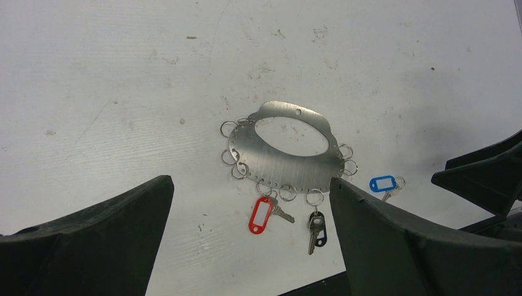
If the blue plastic tag seen at (383, 183) were dragged vertically to the bottom of the photo, would the bottom-left quarter contain it?
no

If a robot asked for the item further right, in the camera's view, chose wrongly, which did it take, the blue plastic tag seen at (383, 183) or the red-tagged key seen at (263, 206)?
the red-tagged key

